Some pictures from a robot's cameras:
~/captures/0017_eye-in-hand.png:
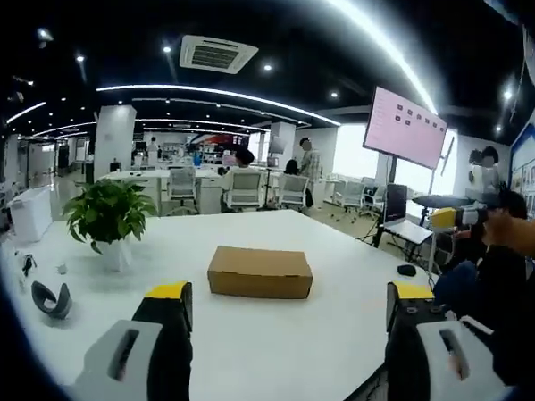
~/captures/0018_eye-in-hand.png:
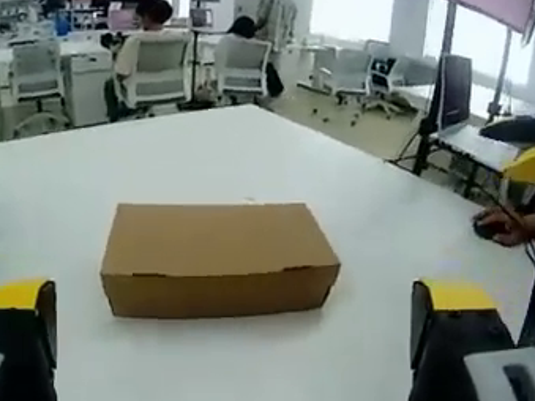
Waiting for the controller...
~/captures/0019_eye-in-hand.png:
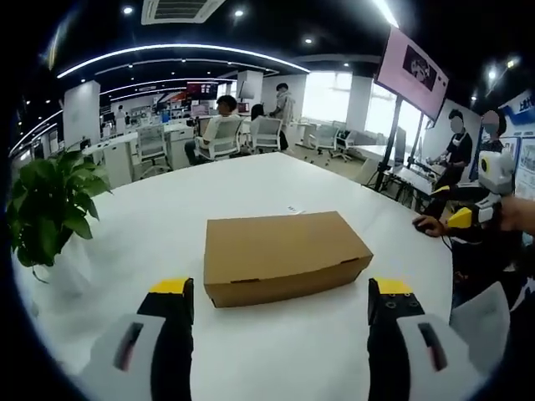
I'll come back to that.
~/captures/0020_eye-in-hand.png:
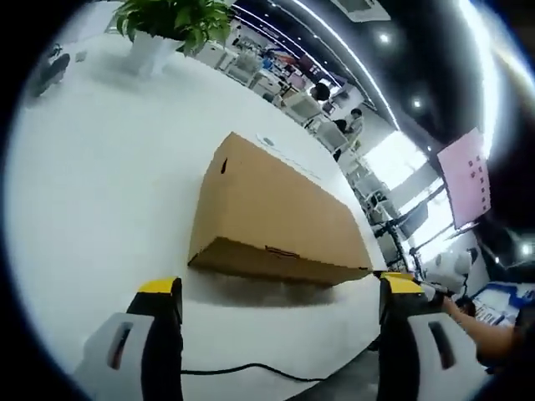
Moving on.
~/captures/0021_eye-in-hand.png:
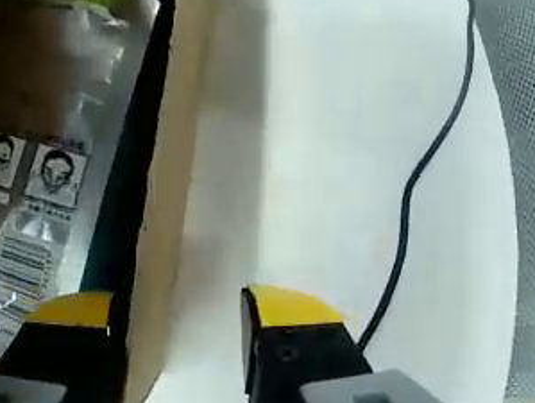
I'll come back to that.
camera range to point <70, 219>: 0.3 ft
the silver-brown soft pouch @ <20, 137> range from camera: 0.3 ft
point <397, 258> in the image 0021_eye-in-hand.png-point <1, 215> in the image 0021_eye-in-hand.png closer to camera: point <1, 215> in the image 0021_eye-in-hand.png
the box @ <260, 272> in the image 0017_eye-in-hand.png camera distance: 1.6 ft
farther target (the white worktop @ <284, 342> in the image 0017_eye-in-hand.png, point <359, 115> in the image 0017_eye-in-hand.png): point <359, 115> in the image 0017_eye-in-hand.png
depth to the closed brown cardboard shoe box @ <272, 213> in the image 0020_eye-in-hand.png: 0.6 ft
